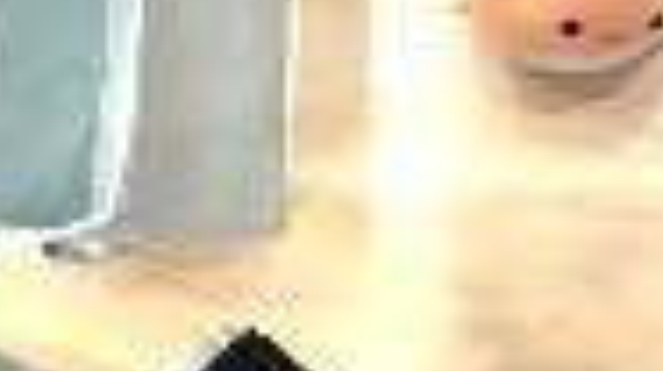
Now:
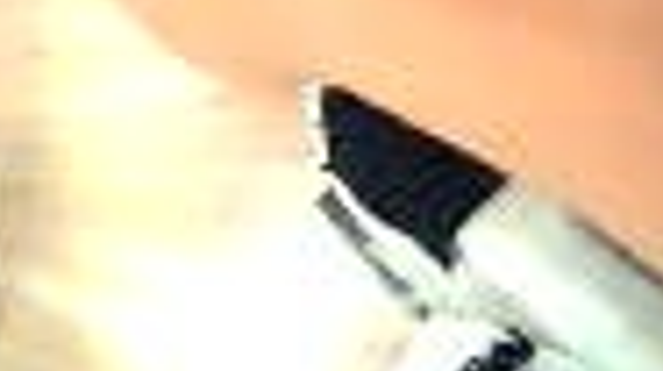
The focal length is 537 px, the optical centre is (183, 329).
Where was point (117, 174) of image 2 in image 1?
[405, 99]
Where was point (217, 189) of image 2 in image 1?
[453, 94]
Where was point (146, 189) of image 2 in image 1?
[420, 101]
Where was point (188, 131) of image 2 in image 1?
[441, 77]
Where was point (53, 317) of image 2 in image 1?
[349, 182]
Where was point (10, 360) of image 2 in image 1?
[299, 228]
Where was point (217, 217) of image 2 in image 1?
[453, 104]
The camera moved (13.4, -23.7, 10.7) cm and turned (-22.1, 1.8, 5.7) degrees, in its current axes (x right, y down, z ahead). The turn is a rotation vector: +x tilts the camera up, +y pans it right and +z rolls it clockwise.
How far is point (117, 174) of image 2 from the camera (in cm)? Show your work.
In image 1: (405, 99)
Lens distortion: too large to triangulate
Estimated depth ≈ 13.9 cm
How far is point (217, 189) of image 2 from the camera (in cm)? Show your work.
In image 1: (453, 94)
Lens distortion: too large to triangulate
Estimated depth ≈ 12.0 cm
